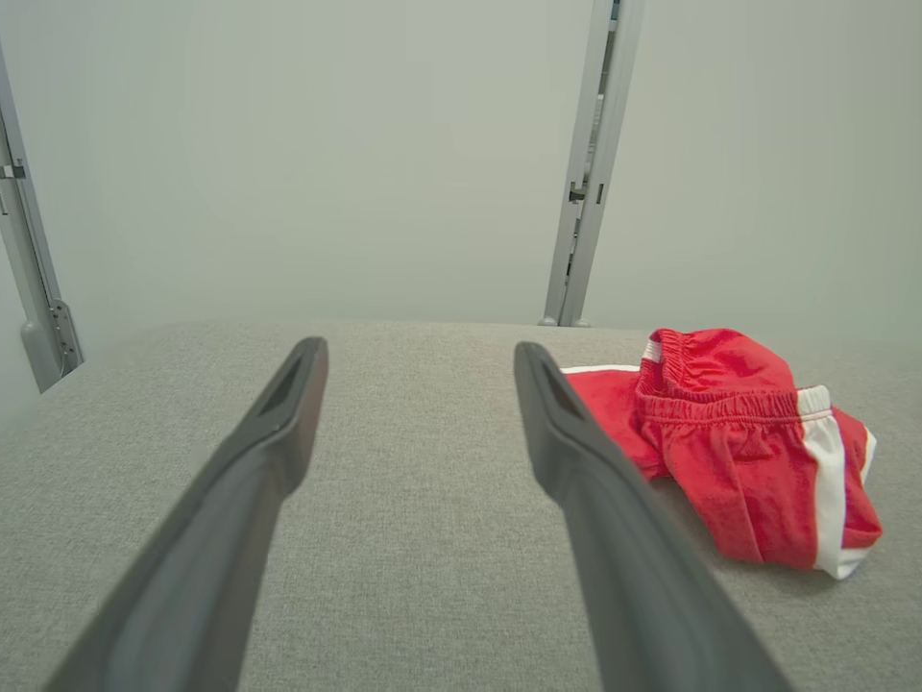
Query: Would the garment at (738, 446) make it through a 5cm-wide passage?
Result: no
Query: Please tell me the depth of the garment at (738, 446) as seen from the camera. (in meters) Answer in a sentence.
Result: The garment at (738, 446) has a depth from the camera of 0.261m.
